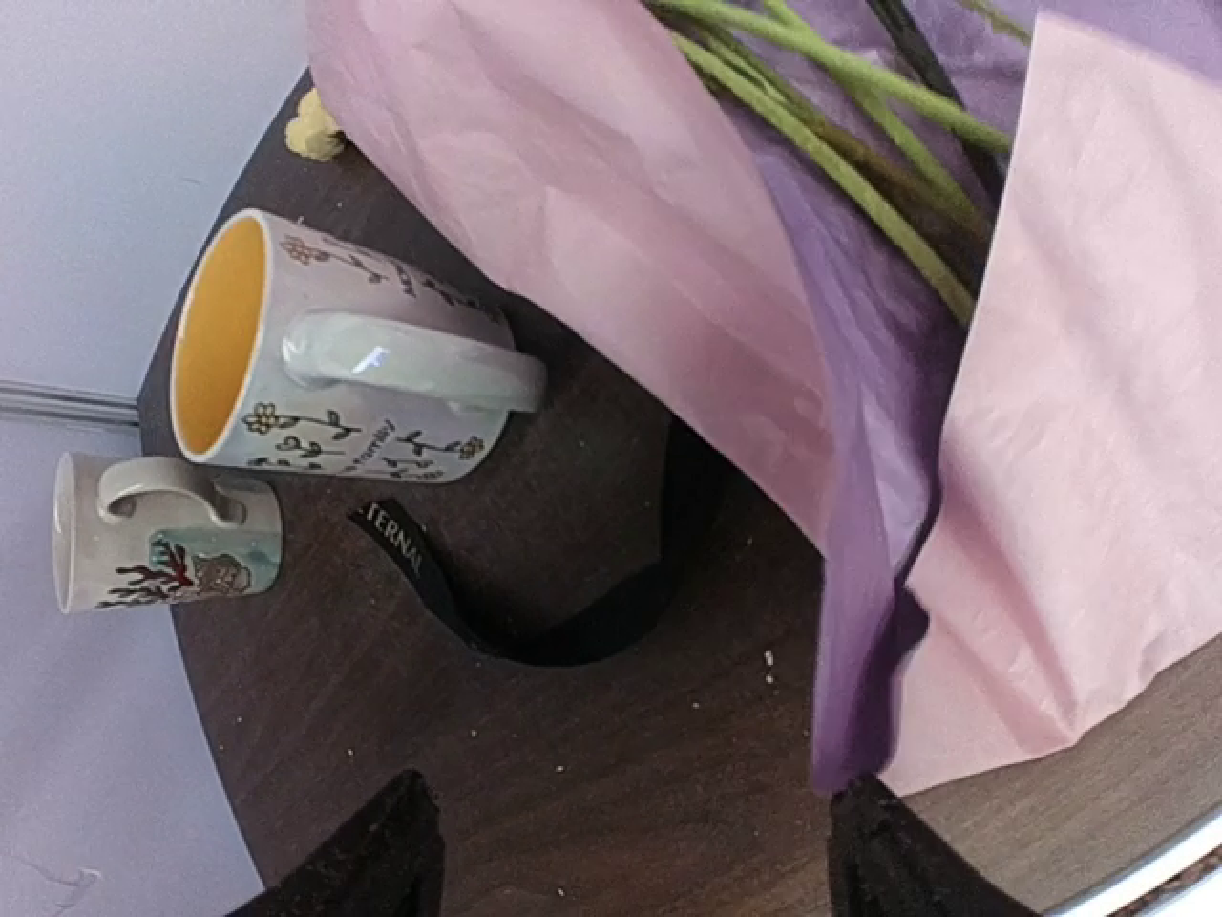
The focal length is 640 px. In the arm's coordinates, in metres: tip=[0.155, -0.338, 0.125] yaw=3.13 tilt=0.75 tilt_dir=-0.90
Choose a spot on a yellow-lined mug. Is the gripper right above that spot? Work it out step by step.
Yellow-lined mug: at (329, 362)
Where the gripper would land: (814, 688)
Gap right in the picture ≈ -0.100 m
Gap up in the picture ≈ 0.092 m
Picture right, in the arm's axes = (cos(yaw), sin(yaw)) = (cos(3.13), sin(3.13)) = (-1.000, 0.012)
Picture up, in the arm's axes = (-sin(yaw), cos(yaw)) = (-0.012, -1.000)
Move = gap right × picture right + gap up × picture up = -0.100 × (-1.000, 0.012) + 0.092 × (-0.012, -1.000) = (0.099, -0.093) m
New position = tip + move = (0.155, -0.338) + (0.099, -0.093) = (0.254, -0.431) m
Length of the move = √(0.099² + (-0.093)²) = 0.136 m
Lined up (within 0.02 m)? 0.136 ≥ 0.02, so no
